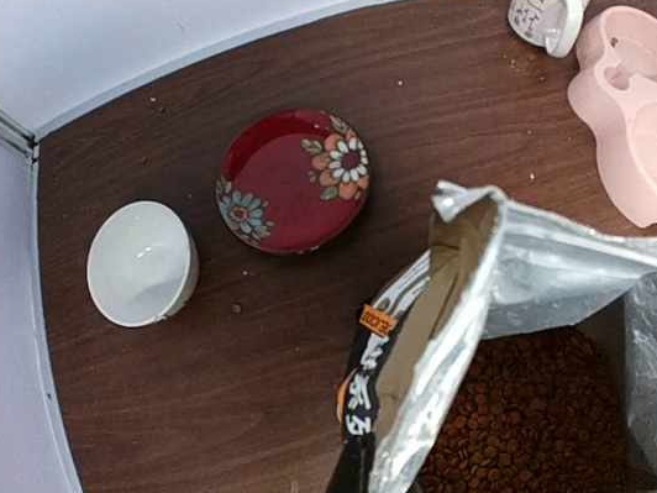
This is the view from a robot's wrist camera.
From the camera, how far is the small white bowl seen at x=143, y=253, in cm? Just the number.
38.0

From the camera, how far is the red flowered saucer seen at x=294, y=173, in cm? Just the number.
41.5

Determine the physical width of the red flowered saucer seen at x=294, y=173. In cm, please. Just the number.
15.8

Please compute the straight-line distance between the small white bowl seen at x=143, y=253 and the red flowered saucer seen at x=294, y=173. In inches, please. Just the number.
7.0

